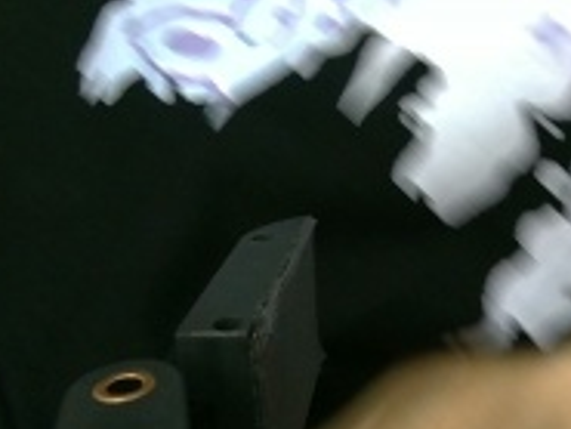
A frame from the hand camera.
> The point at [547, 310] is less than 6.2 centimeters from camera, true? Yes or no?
no
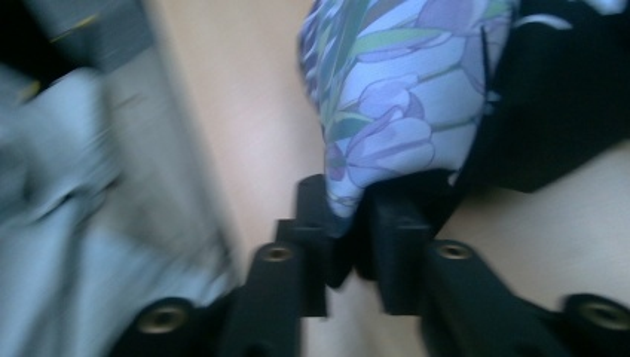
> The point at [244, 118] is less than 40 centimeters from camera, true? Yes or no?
yes
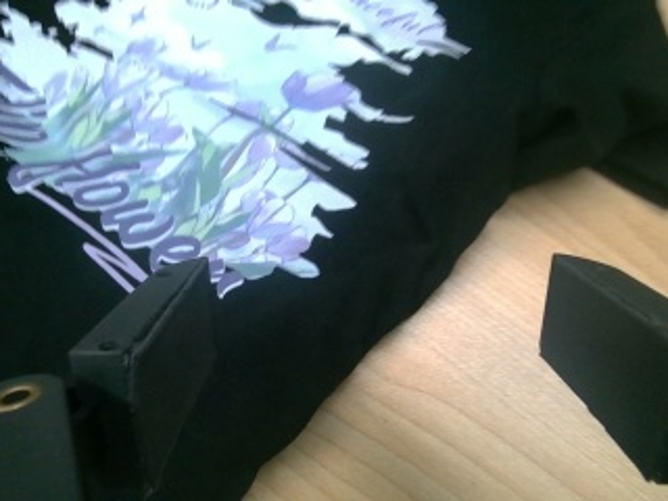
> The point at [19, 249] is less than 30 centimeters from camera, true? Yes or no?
yes
